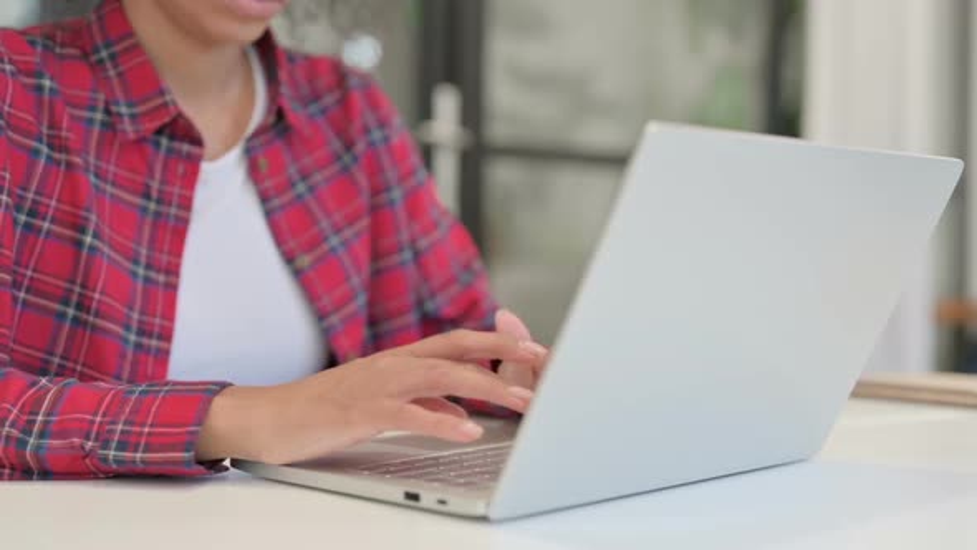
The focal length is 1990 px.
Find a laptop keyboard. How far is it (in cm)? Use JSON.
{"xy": [446, 467], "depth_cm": 114.9}
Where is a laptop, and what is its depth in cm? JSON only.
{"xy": [689, 332], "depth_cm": 104.0}
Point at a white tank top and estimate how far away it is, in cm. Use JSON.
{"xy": [240, 282], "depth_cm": 161.7}
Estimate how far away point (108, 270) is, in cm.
150.5
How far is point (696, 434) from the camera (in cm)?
111.2
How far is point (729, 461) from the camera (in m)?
1.170
